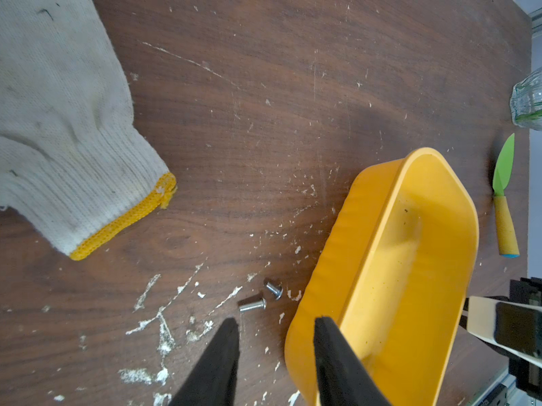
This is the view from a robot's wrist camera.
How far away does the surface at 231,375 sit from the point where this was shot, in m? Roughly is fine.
Approx. 0.08 m.

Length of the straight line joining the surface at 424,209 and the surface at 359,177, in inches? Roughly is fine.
Approx. 4 in.

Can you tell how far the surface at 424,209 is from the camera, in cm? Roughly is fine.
Approx. 27 cm.

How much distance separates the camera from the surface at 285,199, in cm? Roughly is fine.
Approx. 21 cm.

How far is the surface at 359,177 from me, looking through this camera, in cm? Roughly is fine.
Approx. 23 cm.

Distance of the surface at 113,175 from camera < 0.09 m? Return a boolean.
False

